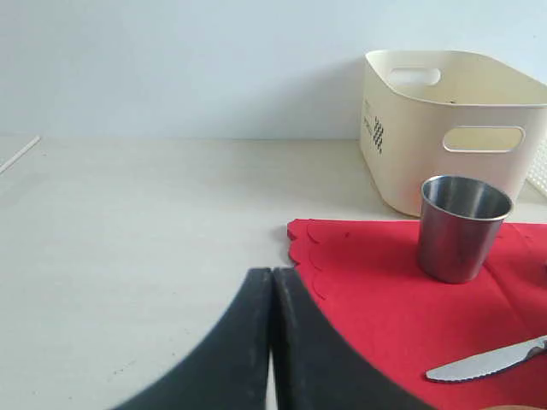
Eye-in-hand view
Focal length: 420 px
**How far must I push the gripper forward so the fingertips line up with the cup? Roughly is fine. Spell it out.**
twenty-two centimetres

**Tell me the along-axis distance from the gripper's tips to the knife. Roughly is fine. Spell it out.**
fifteen centimetres

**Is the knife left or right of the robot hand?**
right

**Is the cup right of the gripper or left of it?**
right

